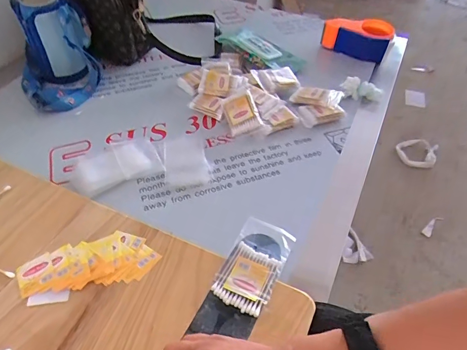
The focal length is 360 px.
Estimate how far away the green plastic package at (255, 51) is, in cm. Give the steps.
Endpoints: (221, 34), (301, 69)
Actual size ~ 20.0 cm
Size in the image = sqrt((301 - 221)**2 + (69 - 34)**2) = 87 px
Depth = focal length * actual size / size in the image = 360 * 20.0 / 87 = 82.8 cm
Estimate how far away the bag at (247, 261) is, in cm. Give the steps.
Endpoints: (275, 226), (232, 306)
Actual size ~ 10.9 cm
Size in the image = sqrt((275 - 232)**2 + (306 - 226)**2) = 91 px
Depth = focal length * actual size / size in the image = 360 * 10.9 / 91 = 43.1 cm
